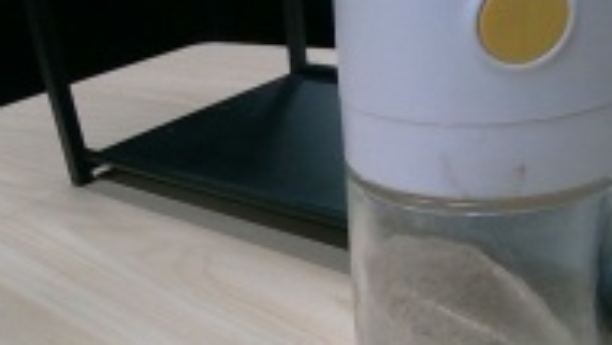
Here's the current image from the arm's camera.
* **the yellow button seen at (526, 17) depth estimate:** 12.0 cm
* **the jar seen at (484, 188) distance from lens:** 13.2 cm
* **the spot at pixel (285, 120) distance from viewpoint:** 39.1 cm
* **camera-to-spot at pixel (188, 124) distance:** 40.3 cm
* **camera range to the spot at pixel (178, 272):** 27.1 cm
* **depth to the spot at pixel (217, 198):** 33.3 cm
